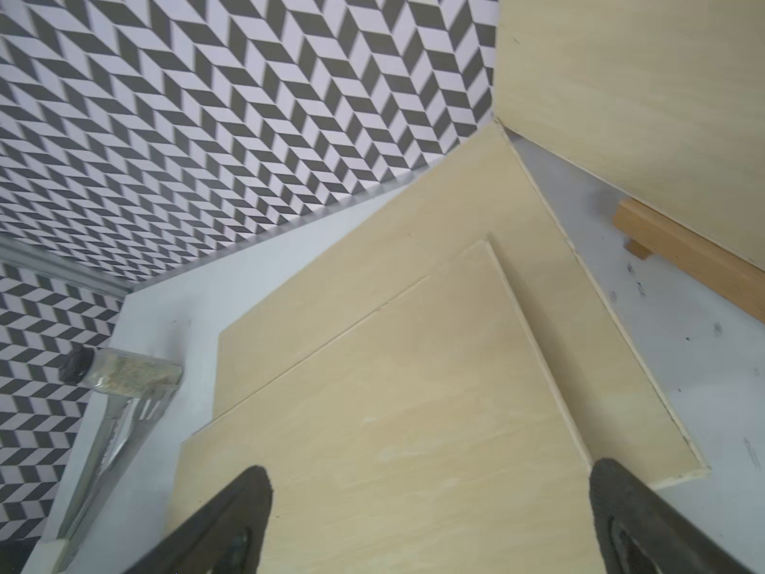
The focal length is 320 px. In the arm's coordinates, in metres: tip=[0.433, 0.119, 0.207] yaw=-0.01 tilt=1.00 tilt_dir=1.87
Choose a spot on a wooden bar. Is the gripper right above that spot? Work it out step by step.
Wooden bar: pixel (724, 284)
Going straight down, the gripper lands at: (493, 475)
Error right in the picture ≈ 0.149 m
Error up in the picture ≈ 0.099 m
Picture right, in the arm's axes = (cos(yaw), sin(yaw)) = (cos(-0.01), sin(-0.01)) = (1.000, -0.010)
Picture up, in the arm's axes = (-sin(yaw), cos(yaw)) = (0.010, 1.000)
Move = error right × picture right + error up × picture up = 0.149 × (1.000, -0.010) + 0.099 × (0.010, 1.000) = (0.150, 0.098) m
Goal = tip + move = (0.433, 0.119) + (0.150, 0.098) = (0.583, 0.217) m
Length of the move = √(0.150² + 0.098²) = 0.179 m
Lined up (within 0.02 m)? 0.179 ≥ 0.02, so no
